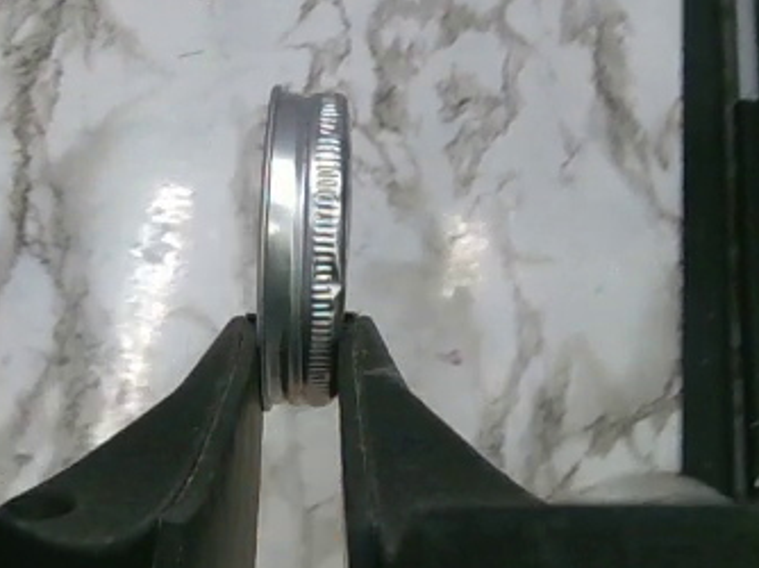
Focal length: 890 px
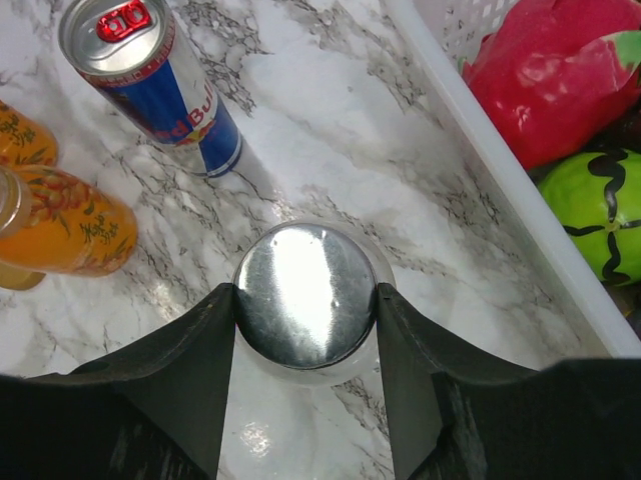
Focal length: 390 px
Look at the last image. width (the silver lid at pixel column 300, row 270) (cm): 4.7
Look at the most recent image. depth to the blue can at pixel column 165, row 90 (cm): 19.4
